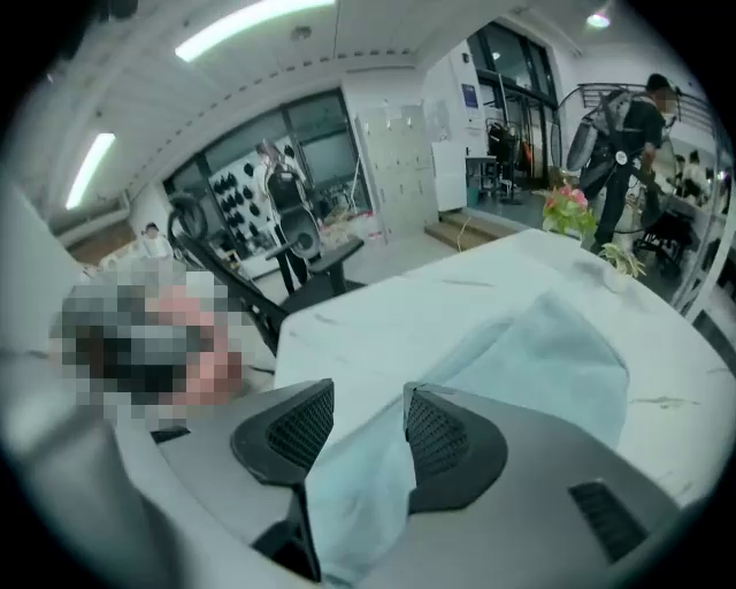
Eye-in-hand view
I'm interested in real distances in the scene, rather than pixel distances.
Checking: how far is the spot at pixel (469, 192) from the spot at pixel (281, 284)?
3.26 metres
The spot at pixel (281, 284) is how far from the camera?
2.46 metres
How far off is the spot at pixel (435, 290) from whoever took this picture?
0.28 metres
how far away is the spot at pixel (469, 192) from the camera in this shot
2.27 metres
